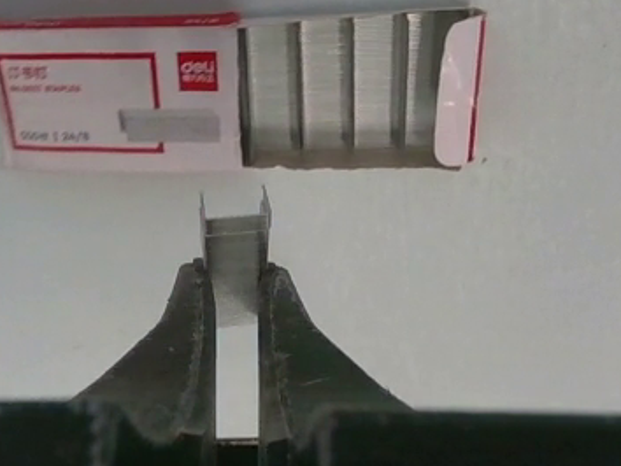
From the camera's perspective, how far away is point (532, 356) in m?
0.22

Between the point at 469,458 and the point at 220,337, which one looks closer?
the point at 469,458

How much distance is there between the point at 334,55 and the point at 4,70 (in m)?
0.09

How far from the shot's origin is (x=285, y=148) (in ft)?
0.61

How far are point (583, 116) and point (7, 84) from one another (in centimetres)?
15.0

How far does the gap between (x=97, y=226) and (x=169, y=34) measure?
0.07m

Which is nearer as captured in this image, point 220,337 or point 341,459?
point 341,459

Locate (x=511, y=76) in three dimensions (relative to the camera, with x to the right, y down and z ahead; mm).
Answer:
(50, -40, 177)

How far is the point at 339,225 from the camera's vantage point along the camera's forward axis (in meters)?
0.20

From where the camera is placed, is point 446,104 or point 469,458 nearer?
point 469,458

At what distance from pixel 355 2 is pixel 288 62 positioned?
0.02 meters

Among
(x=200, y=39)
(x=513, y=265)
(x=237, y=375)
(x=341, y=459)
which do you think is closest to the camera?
(x=341, y=459)

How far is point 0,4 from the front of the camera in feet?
0.56

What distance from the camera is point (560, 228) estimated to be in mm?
198

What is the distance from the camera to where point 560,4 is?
0.17 meters

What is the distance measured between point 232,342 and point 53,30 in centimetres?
10.8

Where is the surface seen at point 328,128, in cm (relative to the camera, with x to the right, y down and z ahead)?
(0.5, -2.8, 18.4)

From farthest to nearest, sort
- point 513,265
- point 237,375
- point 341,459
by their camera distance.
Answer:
point 513,265
point 237,375
point 341,459

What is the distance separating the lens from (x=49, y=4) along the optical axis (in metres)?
0.17

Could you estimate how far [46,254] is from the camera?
0.21 metres

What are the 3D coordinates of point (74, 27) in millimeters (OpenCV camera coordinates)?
(-60, -52, 167)

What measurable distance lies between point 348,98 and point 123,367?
10.9 centimetres

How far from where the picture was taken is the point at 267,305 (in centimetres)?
11.8
